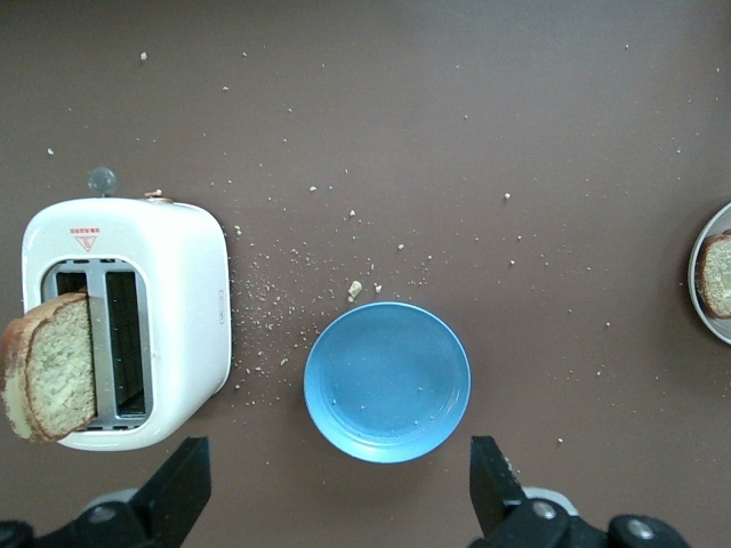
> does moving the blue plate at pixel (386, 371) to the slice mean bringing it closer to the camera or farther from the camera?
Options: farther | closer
closer
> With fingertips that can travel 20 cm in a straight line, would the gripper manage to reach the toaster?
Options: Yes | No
No
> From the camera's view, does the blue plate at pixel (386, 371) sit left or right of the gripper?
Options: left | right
right
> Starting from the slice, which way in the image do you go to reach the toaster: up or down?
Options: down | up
up
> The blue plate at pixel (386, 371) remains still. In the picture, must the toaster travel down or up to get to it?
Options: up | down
down
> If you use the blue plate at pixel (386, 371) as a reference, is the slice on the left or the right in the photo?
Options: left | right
left
